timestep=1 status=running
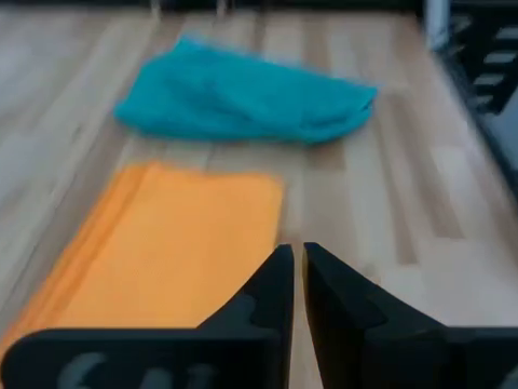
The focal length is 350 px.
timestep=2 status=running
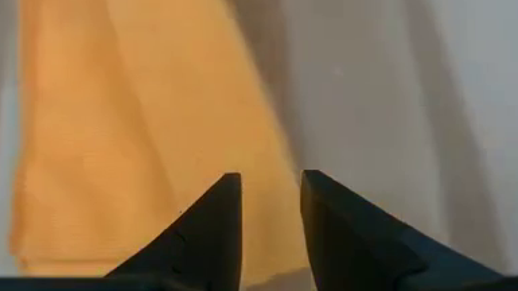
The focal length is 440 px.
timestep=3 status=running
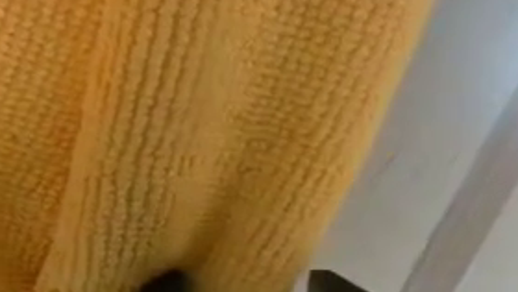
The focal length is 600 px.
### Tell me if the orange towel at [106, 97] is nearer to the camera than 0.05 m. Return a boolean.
false

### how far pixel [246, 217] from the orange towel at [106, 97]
Roughly 0.03 m in a straight line.

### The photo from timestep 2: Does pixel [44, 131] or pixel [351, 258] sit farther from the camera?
pixel [44, 131]

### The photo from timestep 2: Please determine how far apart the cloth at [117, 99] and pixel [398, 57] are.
0.11 m

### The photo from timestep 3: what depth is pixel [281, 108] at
Looks like 0.09 m.

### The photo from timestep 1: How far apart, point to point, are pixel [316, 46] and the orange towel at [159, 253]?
The distance is about 0.38 m.

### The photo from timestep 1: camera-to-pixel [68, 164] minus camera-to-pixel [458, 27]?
Just about -0.20 m.

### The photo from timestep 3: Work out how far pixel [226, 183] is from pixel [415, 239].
About 0.06 m.

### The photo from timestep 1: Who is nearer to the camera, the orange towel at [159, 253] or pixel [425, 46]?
The orange towel at [159, 253] is closer to the camera.

